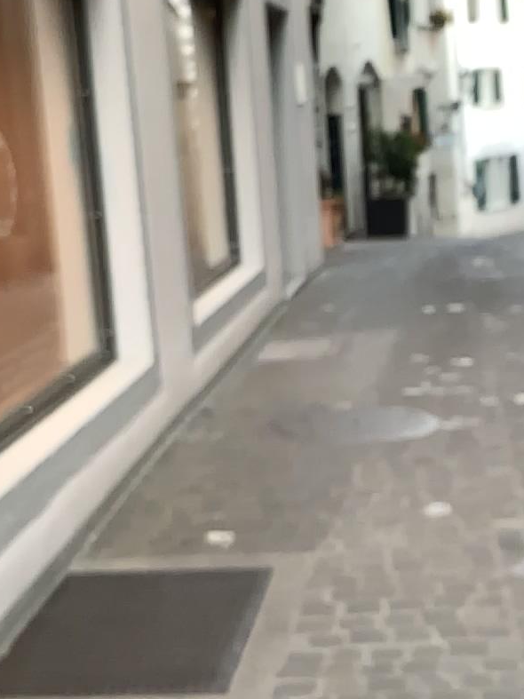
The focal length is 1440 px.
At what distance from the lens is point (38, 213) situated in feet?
16.3

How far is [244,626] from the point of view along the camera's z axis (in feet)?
12.8

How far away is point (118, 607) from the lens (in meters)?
4.12

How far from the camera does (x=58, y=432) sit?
4.85 meters

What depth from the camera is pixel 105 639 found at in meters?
3.88
